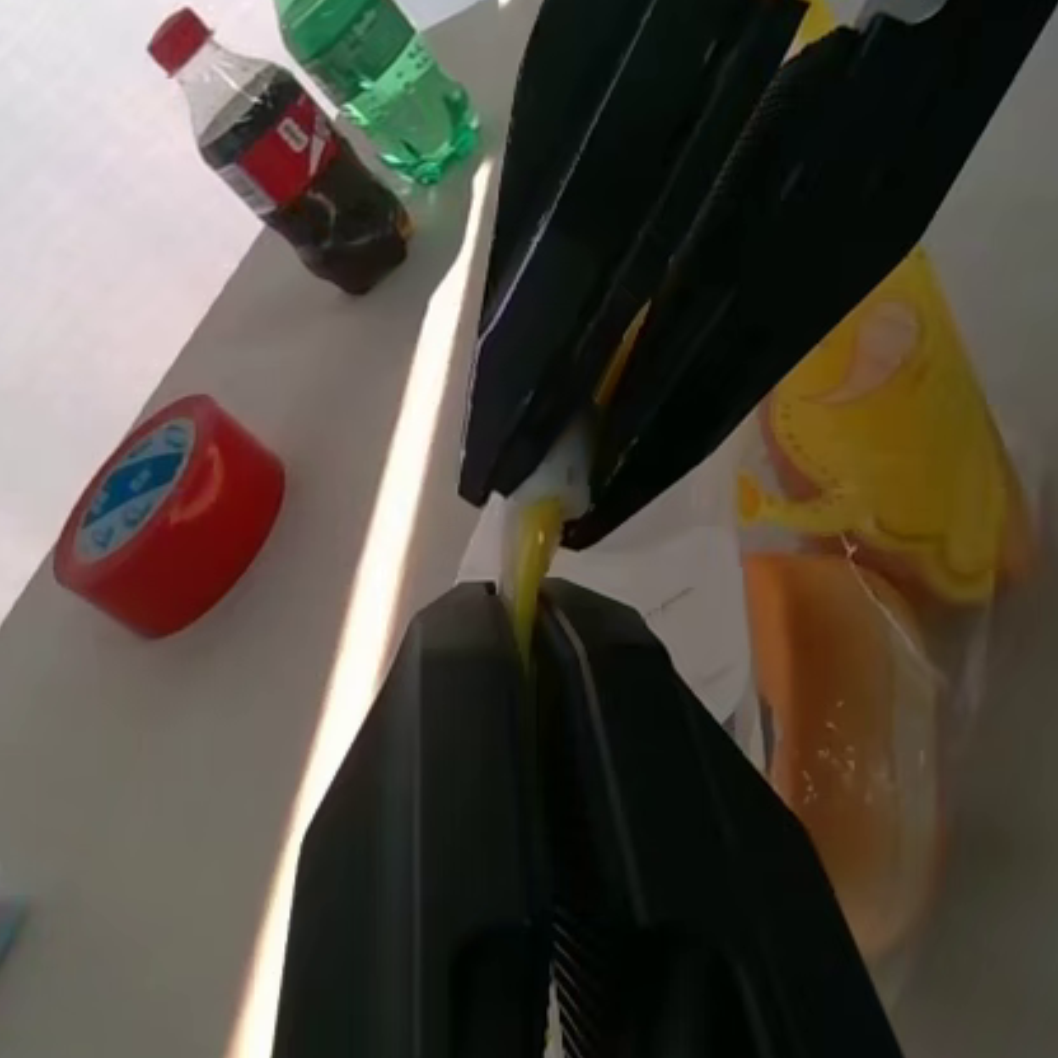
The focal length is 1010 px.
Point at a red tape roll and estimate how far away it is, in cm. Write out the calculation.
Location: (171, 525)
Edges: (105, 610), (242, 427)
Span in pixels = √((242 − 105)² + (610 − 427)²) = 229 px
Real span ≈ 10.5 cm
Distance = focal length × real span / span in pixels = 1010 × 10.5 / 229 = 46.3 cm
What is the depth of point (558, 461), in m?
0.092
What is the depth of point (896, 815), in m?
0.178
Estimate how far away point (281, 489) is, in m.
0.472
